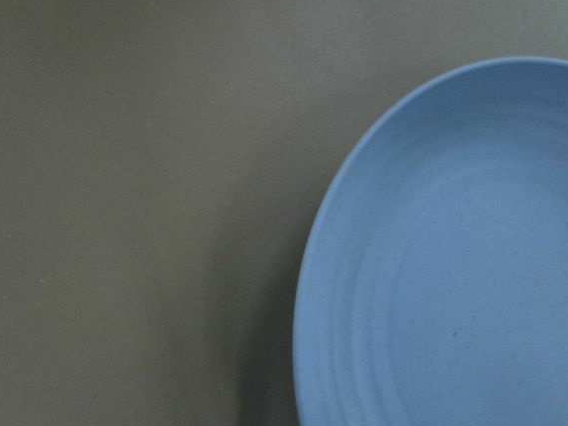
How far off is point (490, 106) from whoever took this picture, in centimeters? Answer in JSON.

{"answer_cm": 19.3}

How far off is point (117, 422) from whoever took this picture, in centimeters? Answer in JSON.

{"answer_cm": 15.3}

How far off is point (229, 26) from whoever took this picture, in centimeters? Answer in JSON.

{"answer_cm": 18.9}

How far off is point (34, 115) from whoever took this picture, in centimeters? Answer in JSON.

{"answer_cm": 16.5}

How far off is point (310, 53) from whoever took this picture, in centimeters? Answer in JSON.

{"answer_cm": 19.5}

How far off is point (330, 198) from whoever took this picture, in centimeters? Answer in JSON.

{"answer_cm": 16.5}

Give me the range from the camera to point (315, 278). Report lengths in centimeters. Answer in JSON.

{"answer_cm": 16.4}

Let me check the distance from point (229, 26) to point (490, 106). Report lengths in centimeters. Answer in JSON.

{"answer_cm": 11.4}

